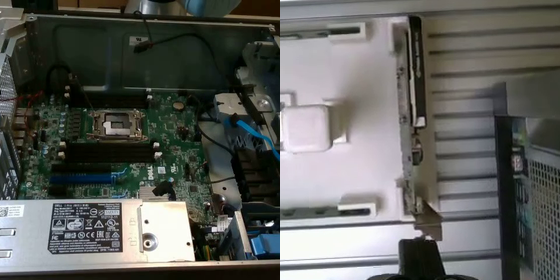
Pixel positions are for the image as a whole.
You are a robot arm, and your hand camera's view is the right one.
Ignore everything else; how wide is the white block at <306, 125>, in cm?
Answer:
approx. 2.9 centimetres
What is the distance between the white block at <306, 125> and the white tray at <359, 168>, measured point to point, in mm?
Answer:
approx. 151 millimetres
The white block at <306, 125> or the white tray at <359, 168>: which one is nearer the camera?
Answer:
the white block
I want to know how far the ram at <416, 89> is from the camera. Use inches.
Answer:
approx. 12.3 inches
